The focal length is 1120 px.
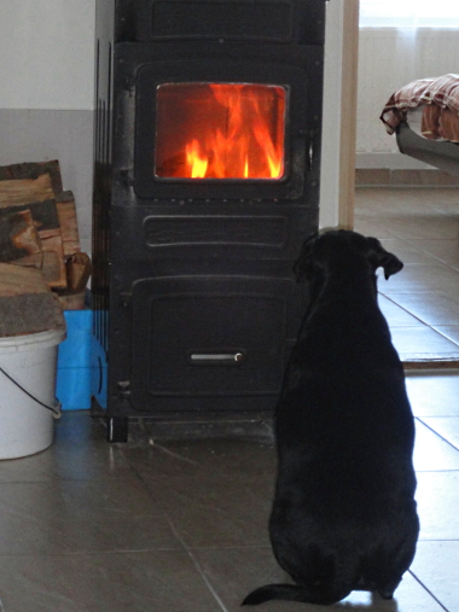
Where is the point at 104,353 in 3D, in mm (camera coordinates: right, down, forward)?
(-333, 126, 3000)

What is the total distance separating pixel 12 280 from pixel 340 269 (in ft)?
3.40

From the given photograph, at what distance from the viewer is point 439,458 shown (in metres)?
2.96

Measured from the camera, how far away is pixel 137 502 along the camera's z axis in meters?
2.61

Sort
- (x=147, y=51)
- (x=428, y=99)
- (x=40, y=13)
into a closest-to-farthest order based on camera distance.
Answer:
(x=147, y=51)
(x=40, y=13)
(x=428, y=99)

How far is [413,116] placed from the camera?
689cm

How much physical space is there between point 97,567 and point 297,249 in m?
1.06

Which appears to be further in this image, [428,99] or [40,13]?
[428,99]

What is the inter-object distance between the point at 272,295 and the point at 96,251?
0.55m

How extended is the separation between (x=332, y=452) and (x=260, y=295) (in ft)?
3.17

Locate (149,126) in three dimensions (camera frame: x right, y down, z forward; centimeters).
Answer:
(-20, -45, 280)

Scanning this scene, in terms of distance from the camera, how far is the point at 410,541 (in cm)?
202

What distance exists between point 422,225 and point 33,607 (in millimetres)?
5049

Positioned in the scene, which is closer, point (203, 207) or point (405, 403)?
point (405, 403)

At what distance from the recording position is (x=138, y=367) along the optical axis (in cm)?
293

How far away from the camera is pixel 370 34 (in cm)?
808

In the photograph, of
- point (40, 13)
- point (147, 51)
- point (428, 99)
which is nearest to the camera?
point (147, 51)

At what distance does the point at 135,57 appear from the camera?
278 centimetres

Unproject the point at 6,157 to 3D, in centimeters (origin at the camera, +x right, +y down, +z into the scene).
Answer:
(-66, -44, 334)

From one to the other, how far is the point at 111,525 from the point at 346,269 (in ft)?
2.52

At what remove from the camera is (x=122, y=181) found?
9.33 ft

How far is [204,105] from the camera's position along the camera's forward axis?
9.31 ft

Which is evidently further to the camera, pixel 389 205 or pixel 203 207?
pixel 389 205
